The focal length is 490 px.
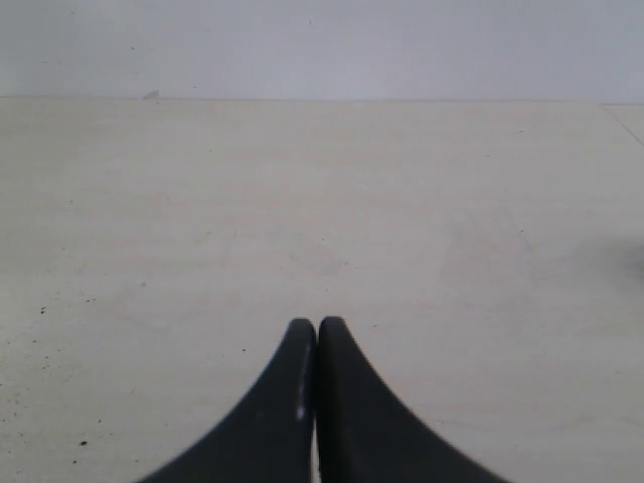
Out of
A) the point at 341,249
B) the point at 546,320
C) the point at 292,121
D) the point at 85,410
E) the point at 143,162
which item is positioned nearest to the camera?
the point at 85,410

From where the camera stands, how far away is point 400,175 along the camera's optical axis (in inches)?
20.65

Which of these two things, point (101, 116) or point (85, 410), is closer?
point (85, 410)

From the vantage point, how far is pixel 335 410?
81 millimetres

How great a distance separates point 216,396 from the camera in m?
0.307

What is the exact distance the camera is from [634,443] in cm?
28.5

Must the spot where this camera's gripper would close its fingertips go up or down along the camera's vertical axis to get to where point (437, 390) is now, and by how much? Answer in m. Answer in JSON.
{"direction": "down", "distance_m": 0.074}

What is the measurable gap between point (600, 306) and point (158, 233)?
1.187ft

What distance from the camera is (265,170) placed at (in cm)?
53.0

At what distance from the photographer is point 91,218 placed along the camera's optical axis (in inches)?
18.02

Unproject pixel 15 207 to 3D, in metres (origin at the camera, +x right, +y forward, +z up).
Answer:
(-0.286, 0.470, 0.013)

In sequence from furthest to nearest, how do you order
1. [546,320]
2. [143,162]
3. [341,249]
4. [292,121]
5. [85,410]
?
1. [292,121]
2. [143,162]
3. [341,249]
4. [546,320]
5. [85,410]

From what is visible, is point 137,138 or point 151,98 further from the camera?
point 151,98

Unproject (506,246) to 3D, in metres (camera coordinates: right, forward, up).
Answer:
(0.160, 0.429, -0.021)

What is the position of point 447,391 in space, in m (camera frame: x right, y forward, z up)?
(0.079, 0.311, -0.106)

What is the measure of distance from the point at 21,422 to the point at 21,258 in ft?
0.541

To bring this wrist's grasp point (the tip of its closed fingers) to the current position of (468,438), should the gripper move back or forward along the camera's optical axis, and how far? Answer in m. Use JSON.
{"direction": "forward", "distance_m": 0.166}

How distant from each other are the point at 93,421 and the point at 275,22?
48.9 cm

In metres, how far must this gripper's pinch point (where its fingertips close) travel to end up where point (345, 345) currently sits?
0.021

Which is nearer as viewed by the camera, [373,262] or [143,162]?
[373,262]

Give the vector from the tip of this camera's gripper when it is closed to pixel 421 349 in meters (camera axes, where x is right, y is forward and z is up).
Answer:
(0.069, 0.217, -0.055)

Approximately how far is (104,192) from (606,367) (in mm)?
451

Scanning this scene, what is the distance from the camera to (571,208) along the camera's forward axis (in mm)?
477

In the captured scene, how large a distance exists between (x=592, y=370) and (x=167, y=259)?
32.3 centimetres

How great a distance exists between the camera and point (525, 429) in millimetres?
291

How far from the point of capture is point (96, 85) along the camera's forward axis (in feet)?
2.197

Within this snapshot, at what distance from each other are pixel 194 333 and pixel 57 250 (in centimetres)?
16.2
